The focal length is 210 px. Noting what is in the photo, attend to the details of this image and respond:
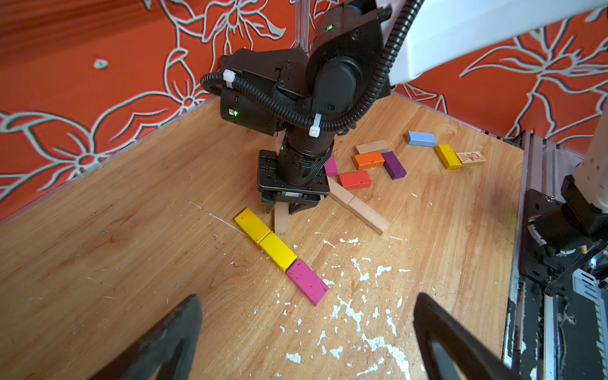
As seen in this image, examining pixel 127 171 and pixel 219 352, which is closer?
pixel 219 352

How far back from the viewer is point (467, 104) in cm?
61.9

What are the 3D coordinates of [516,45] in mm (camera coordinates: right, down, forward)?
(486, -300, 493)

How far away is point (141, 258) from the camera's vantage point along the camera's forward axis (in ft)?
1.068

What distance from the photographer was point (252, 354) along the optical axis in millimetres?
271

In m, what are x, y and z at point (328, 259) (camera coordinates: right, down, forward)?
(0.034, 0.115, 0.345)

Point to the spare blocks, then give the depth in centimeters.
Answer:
[368, 160], 45.4 centimeters

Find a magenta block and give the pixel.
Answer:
[331,164]

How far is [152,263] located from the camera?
1.062ft

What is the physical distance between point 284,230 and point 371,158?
23.8 centimetres

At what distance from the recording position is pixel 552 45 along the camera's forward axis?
0.462 metres

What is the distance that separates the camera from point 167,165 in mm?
427

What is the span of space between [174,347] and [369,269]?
0.310 meters

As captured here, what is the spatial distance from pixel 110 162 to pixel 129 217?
13.8cm

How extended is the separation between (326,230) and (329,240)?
0.062ft

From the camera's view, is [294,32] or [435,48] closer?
[435,48]

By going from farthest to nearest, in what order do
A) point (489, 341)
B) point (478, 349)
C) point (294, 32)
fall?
point (294, 32) → point (489, 341) → point (478, 349)

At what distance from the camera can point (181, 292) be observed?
1.000ft

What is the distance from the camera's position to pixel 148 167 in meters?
0.421
